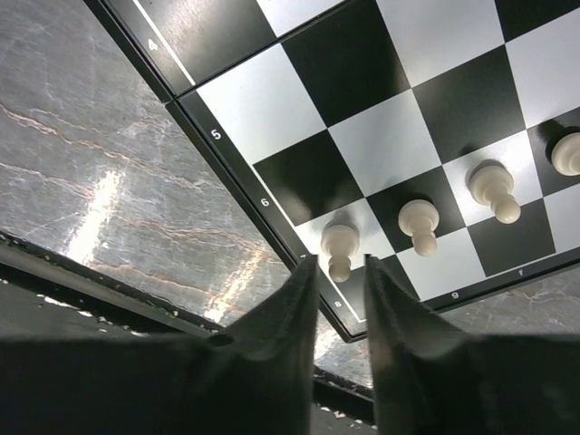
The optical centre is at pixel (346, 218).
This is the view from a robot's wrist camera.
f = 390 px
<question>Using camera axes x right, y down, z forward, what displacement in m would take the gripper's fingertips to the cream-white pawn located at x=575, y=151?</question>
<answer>(0.082, -0.041, -0.014)</answer>
